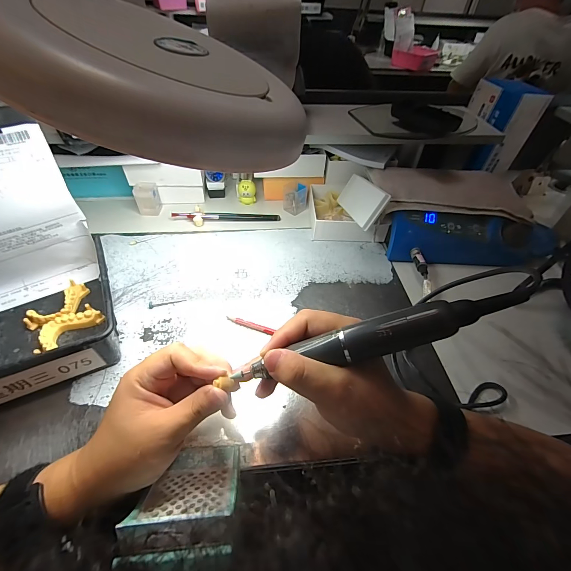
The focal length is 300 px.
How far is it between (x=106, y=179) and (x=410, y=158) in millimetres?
592

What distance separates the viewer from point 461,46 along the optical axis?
1.752m

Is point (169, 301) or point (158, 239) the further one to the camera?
point (158, 239)

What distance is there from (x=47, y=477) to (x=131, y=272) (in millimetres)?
289

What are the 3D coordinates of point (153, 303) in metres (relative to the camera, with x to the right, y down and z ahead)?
(-0.181, 0.025, 0.408)

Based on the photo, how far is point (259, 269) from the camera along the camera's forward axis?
1.516ft

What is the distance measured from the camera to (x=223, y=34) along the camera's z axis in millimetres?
484

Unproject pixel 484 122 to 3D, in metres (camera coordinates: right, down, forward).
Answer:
(0.374, -0.308, 0.563)

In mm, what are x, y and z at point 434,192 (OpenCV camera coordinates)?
(240, -150, 480)

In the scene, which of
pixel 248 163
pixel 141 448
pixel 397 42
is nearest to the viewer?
pixel 248 163

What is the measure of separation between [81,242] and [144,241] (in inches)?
4.16

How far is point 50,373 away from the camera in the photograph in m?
0.306

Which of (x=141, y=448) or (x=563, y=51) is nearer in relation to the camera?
(x=141, y=448)

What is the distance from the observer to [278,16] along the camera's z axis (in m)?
0.473

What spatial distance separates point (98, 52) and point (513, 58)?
1.608m

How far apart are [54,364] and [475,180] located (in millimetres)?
648

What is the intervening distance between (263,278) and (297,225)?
15.6cm

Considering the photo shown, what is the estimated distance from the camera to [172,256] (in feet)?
1.570

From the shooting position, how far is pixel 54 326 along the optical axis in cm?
36.0

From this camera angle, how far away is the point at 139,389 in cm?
23.0

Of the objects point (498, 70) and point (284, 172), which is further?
point (498, 70)

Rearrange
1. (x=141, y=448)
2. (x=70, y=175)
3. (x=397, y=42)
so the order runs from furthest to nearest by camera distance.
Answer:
(x=397, y=42)
(x=70, y=175)
(x=141, y=448)

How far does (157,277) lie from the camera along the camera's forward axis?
1.464ft
